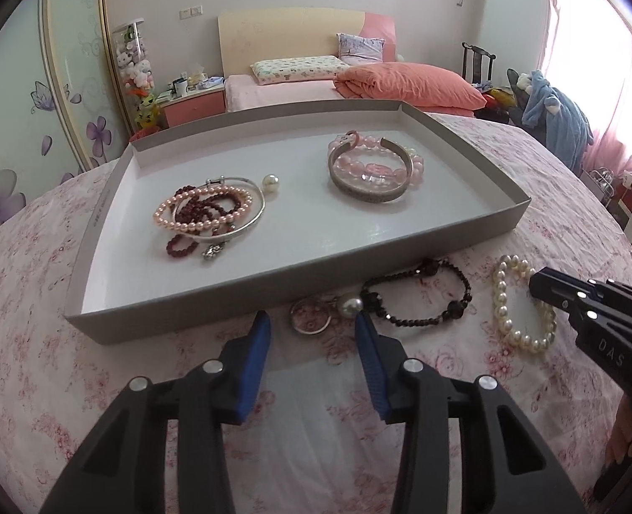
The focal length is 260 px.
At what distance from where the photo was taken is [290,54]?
155.7cm

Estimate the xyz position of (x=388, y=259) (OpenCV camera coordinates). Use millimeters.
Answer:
(37, 1, 129)

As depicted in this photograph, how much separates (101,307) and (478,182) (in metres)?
0.320

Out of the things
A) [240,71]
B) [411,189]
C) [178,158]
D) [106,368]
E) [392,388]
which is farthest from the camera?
[240,71]

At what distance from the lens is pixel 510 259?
0.155m

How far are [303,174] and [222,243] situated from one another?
0.092 meters

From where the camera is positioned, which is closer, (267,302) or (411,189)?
(267,302)

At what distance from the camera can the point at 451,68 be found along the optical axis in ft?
6.593

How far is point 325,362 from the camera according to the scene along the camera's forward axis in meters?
0.116

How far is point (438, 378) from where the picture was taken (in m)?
0.066

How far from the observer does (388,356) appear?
0.263 feet

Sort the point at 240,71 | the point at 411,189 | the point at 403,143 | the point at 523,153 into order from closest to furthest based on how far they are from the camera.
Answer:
the point at 411,189, the point at 403,143, the point at 523,153, the point at 240,71

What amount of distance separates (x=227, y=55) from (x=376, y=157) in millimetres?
1979

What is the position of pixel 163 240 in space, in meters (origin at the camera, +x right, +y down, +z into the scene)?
(-0.108, -0.012, 0.160)

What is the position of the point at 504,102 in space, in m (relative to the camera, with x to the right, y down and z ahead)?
(1.560, -1.263, 1.400)

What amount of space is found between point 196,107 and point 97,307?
182.5 cm

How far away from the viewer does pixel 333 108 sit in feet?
0.843

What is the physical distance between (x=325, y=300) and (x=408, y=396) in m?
0.077

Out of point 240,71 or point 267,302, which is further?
point 240,71

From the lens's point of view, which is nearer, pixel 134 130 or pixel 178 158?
pixel 178 158

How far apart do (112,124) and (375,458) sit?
7.082 ft

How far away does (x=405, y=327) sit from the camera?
12.7cm

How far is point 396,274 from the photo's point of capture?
0.470 ft
